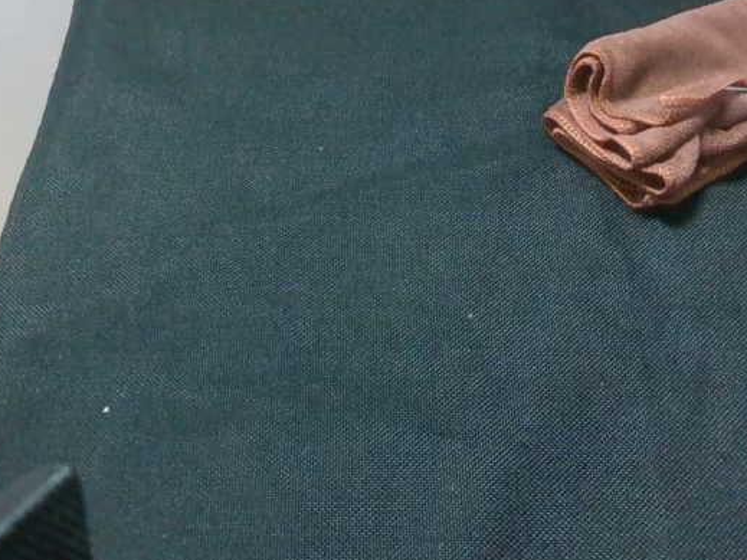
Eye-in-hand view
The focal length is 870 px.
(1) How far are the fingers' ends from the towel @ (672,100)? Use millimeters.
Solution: About 358 mm
